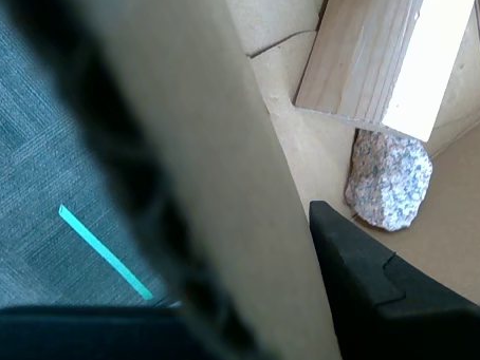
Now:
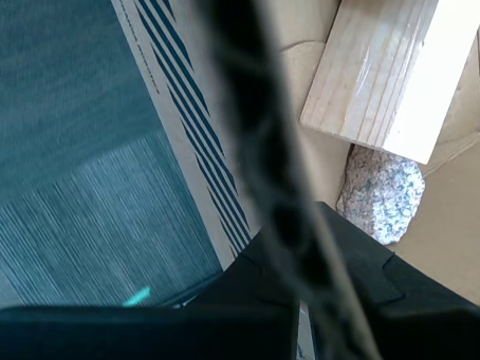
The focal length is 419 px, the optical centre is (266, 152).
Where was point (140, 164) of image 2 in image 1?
out of view
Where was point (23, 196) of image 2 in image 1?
out of view
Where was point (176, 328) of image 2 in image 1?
on the gripper
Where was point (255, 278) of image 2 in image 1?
on the gripper
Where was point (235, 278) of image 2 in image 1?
on the gripper
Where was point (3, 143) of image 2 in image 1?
out of view
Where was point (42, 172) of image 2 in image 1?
out of view
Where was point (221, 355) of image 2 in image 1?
on the gripper
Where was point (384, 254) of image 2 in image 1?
on the gripper
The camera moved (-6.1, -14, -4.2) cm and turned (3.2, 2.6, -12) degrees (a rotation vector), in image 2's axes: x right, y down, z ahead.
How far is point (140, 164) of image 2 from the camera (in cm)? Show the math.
In image 1: out of view, so can't triangulate
Estimated depth ≈ 19.8 cm
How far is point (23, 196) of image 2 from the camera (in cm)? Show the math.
In image 1: out of view, so can't triangulate
Estimated depth ≈ 17.7 cm
